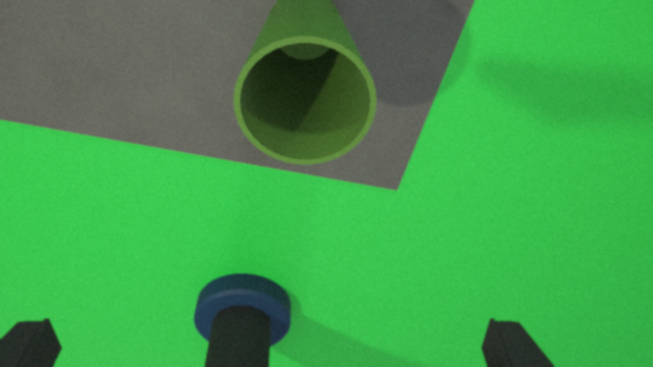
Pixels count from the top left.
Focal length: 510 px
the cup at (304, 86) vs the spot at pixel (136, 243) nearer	The cup at (304, 86).
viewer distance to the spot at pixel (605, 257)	47.2 cm.
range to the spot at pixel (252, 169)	40.0 cm.
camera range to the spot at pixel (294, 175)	40.5 cm.
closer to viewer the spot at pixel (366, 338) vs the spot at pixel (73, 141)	The spot at pixel (73, 141).
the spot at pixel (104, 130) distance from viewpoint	37.2 cm.
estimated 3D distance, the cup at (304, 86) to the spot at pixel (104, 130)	15.9 cm.
